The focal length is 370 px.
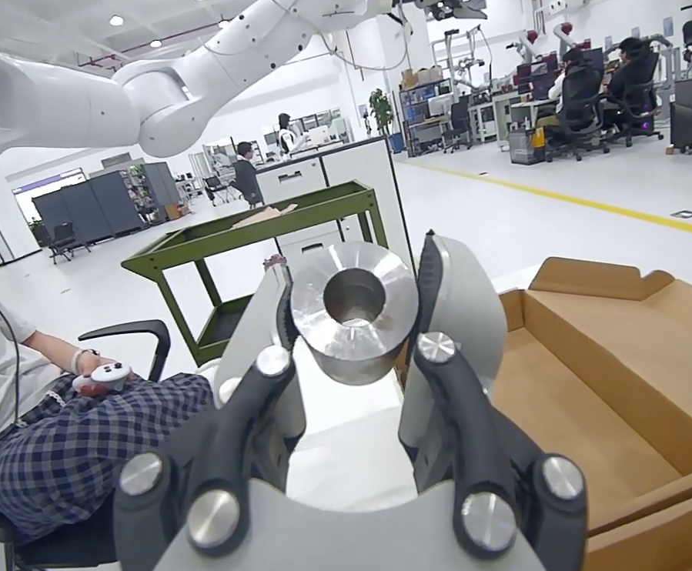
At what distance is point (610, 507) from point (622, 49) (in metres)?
5.24

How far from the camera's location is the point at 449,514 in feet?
0.20

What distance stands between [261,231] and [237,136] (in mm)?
5917

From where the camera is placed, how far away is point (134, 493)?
2.70 inches

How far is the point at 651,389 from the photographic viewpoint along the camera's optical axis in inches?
12.21

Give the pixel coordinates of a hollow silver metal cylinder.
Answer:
[352,318]

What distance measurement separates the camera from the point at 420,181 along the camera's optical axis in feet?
16.04

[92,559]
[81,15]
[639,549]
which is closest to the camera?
[639,549]

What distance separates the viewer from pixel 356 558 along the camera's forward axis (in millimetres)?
56

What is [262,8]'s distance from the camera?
517 mm

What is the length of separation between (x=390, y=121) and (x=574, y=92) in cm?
302.1

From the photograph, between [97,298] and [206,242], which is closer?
[206,242]

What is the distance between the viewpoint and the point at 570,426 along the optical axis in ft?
1.23

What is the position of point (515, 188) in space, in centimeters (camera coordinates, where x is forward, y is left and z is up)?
(344.4, -161.6, 93.8)

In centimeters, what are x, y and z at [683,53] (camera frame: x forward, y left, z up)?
(307.8, -326.2, 224.9)

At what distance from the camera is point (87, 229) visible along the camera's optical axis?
5559 mm

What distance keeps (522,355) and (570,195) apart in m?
2.95

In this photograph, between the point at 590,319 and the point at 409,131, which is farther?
the point at 409,131
